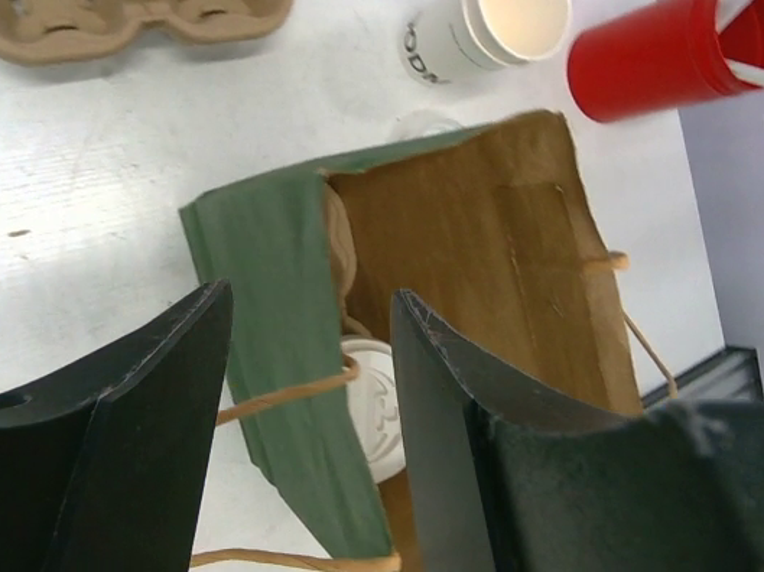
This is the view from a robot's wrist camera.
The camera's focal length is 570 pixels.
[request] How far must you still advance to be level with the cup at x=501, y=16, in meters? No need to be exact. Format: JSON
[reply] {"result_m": 0.30}
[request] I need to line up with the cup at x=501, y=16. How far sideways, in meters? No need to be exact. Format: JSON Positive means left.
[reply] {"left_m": -0.13}
